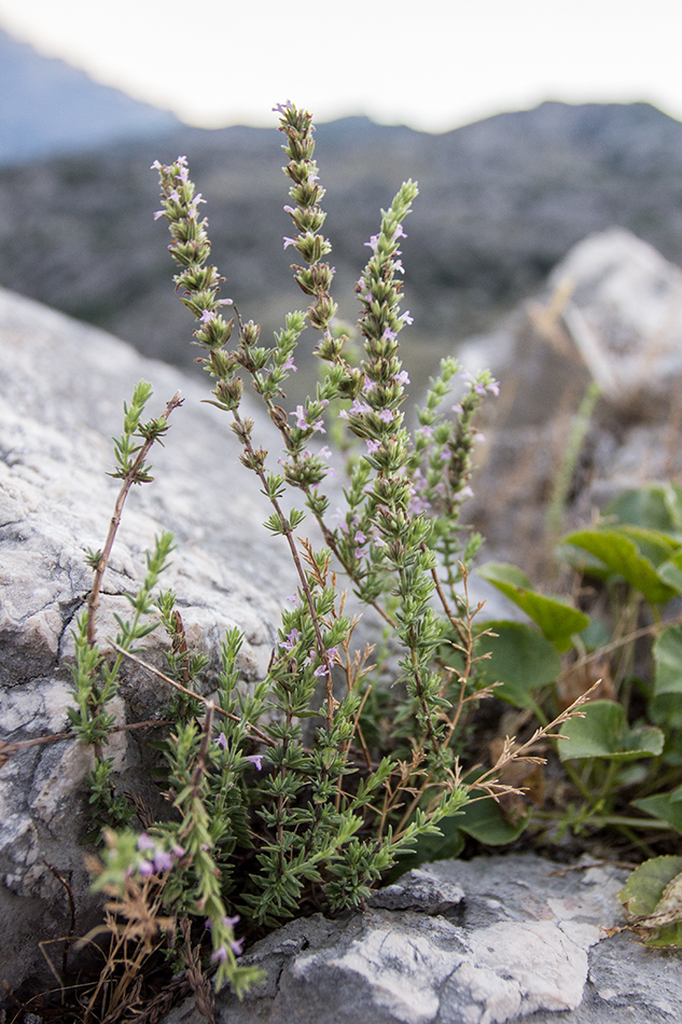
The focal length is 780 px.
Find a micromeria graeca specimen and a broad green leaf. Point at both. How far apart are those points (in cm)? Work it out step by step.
Micromeria graeca specimen: at (395, 568), depth ≈ 19.8 cm
Broad green leaf: at (624, 561), depth ≈ 29.8 cm
Difference in the image plane ≈ 9.5 cm
Depth difference = 29.8 - 19.8 = 10.0 cm
Straight-line distance = √(difference in the image plane² + depth difference²) = √(9.5² + 10.0²) = 13.8 cm
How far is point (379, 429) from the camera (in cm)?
19.1
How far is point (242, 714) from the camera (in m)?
0.189
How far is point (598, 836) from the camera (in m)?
0.272
